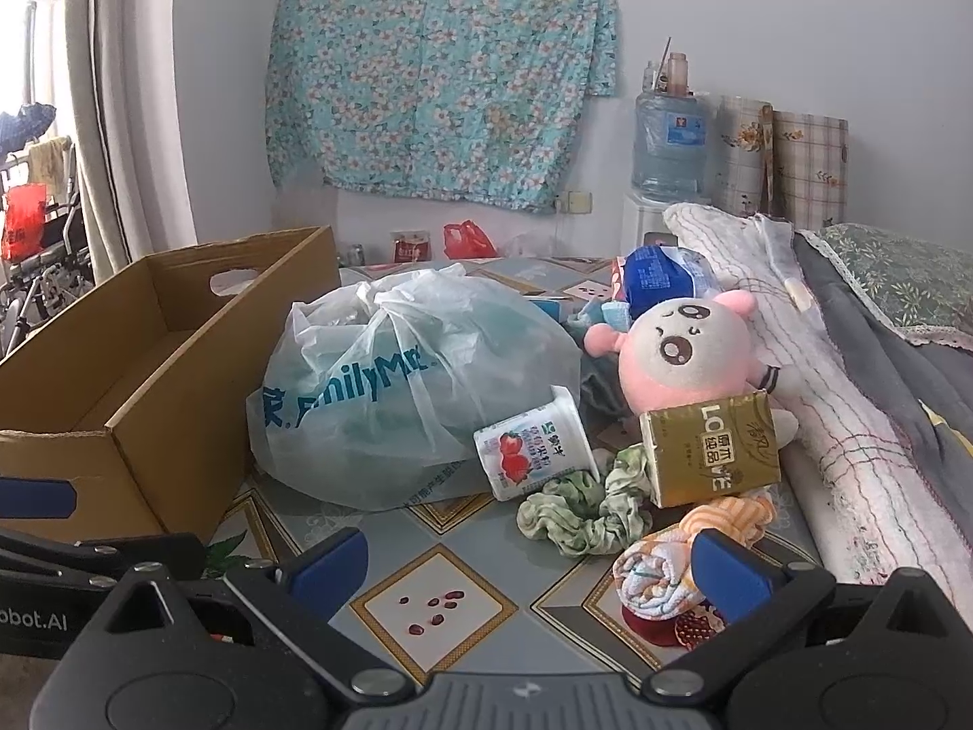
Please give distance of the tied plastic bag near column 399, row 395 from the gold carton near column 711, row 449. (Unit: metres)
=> ~0.201 metres
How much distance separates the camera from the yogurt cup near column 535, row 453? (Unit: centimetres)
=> About 32.1 centimetres from the camera.
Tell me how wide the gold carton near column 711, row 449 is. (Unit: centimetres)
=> About 5.7 centimetres.
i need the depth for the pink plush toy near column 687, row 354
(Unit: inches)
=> About 12.4 inches from the camera.
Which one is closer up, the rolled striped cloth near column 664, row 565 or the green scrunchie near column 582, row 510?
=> The rolled striped cloth is nearer.
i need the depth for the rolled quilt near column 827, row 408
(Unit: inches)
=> Somewhere near 13.4 inches.
